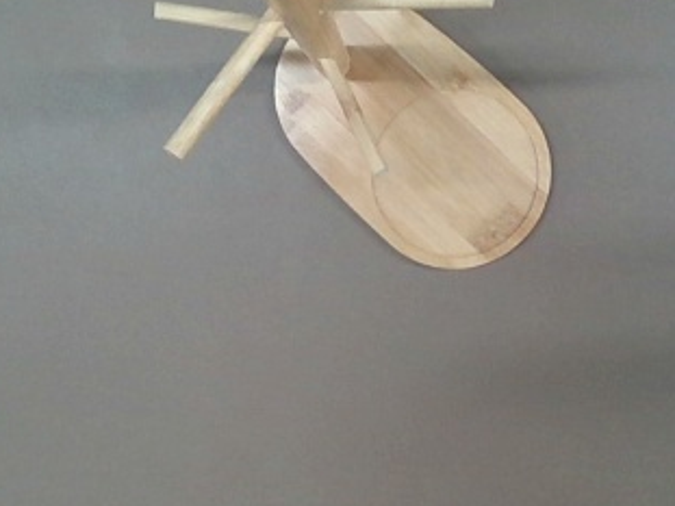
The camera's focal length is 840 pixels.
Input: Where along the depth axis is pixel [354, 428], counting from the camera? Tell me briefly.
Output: About 634 mm.
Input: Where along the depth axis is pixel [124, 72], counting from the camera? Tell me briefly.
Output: About 622 mm.
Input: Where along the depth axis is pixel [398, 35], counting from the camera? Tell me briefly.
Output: About 596 mm.
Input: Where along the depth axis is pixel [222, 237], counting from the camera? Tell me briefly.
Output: About 628 mm.
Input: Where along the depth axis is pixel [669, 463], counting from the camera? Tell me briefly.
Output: About 620 mm.
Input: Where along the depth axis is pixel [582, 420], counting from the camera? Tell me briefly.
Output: About 622 mm.
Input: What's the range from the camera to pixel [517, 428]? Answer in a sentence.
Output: Pixel [517, 428] sits about 626 mm away.
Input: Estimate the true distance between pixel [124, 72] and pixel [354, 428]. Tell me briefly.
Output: Roughly 310 mm in a straight line.
